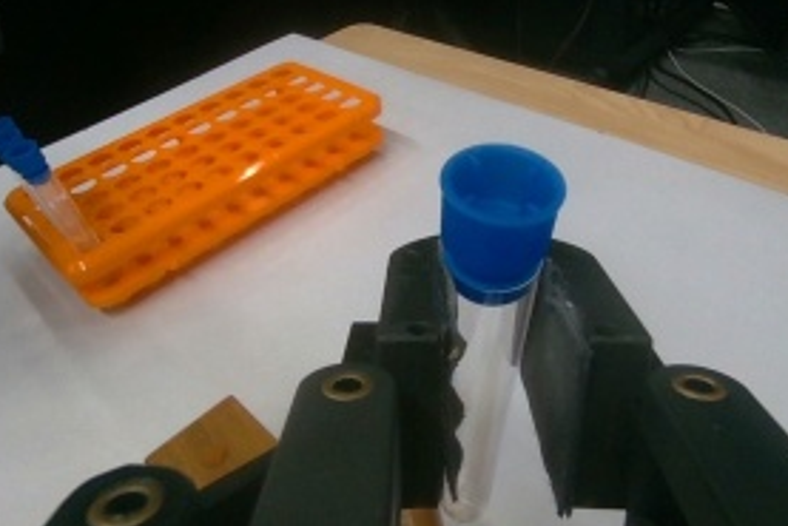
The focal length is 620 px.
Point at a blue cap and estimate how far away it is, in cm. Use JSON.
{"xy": [499, 180], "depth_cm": 7.9}
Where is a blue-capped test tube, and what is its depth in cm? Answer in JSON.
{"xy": [18, 152], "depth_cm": 31.4}
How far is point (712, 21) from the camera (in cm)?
202.6
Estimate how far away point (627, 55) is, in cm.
173.4
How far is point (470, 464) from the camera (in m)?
0.11
